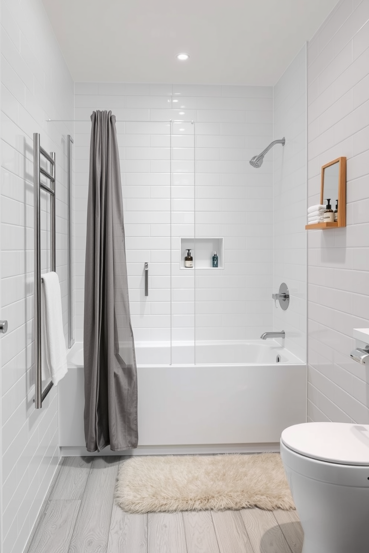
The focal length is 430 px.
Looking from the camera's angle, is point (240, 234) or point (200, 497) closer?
point (200, 497)

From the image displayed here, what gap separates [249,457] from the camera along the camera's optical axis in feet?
9.05

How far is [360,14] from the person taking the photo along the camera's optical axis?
204 cm

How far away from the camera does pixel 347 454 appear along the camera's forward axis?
1572 mm

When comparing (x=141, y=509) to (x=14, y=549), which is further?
(x=141, y=509)

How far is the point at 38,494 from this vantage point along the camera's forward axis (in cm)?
213

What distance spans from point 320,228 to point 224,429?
1436mm

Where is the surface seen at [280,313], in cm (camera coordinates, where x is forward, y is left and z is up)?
(287, -64, -25)

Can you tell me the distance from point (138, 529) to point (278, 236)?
1869mm

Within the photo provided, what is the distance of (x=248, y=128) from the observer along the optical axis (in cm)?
282

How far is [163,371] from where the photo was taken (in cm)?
275

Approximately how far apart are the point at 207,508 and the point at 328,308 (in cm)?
127

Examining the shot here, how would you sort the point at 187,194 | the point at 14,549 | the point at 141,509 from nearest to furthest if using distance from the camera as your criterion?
1. the point at 14,549
2. the point at 141,509
3. the point at 187,194

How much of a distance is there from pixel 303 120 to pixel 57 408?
2435 millimetres

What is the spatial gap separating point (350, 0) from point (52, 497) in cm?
303

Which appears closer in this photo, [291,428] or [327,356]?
[291,428]

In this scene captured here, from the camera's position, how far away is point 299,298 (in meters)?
2.85

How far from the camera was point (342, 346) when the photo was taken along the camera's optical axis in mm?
2309

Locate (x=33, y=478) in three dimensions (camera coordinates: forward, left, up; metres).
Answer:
(2.06, 0.73, -0.97)

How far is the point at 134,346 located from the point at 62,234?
84 centimetres

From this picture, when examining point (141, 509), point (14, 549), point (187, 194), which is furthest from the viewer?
point (187, 194)

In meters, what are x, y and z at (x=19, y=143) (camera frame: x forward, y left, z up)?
(1.89, 0.73, 0.59)

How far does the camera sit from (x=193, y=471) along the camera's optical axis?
8.39 feet
